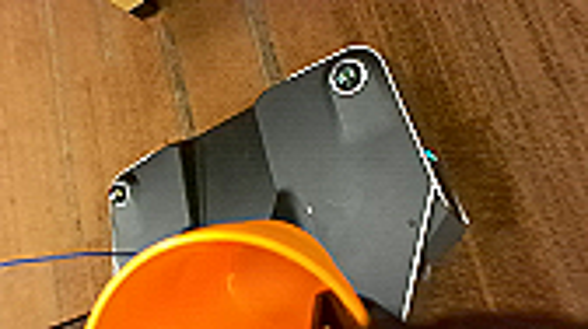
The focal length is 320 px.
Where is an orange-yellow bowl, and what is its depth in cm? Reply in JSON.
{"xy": [229, 281], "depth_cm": 16.6}
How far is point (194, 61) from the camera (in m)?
0.96
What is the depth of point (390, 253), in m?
0.40
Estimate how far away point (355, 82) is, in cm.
46.1
